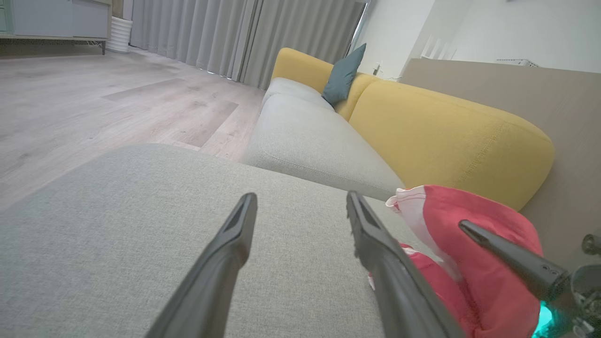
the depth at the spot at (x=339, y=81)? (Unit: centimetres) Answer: The spot at (x=339, y=81) sits about 186.1 cm away.
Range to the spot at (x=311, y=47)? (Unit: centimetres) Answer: About 341.9 cm from the camera.
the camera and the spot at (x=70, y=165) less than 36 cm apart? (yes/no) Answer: No.
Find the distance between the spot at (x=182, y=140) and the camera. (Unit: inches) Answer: Estimated at 50.0 in.
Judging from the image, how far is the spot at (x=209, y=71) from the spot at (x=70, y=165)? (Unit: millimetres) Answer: Around 3102 mm.
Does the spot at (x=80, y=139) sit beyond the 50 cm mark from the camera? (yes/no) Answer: Yes.
